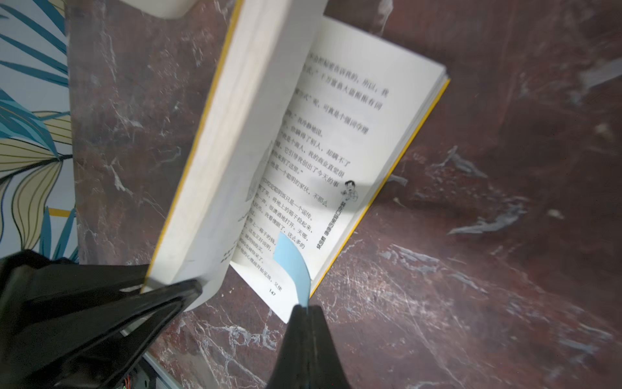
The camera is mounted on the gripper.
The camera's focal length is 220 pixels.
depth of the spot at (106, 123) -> Approx. 376 mm
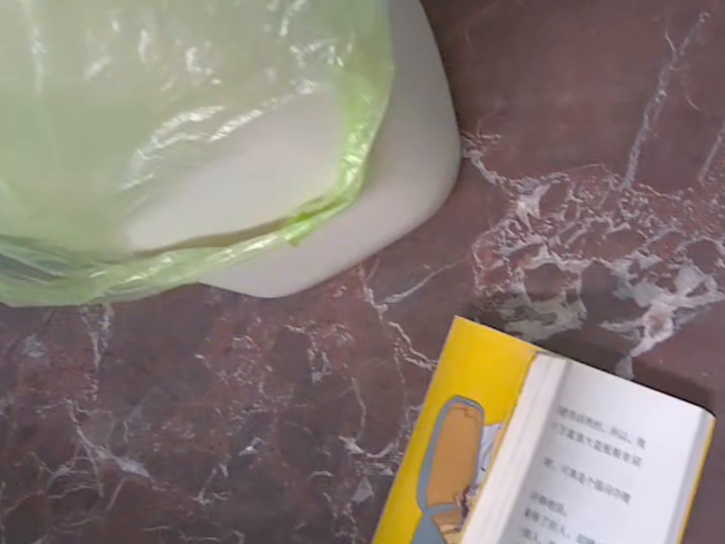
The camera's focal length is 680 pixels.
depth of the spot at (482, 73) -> Approx. 429 mm
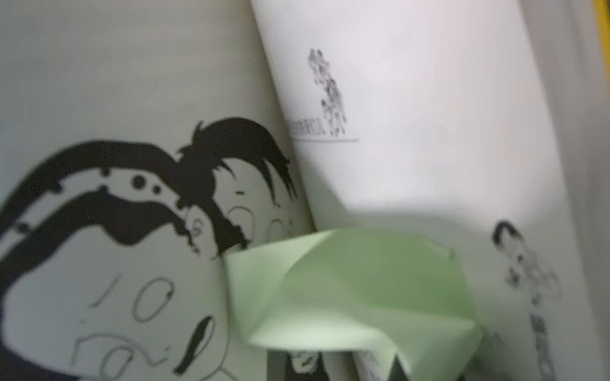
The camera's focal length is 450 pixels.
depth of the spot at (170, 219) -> Approx. 120 mm
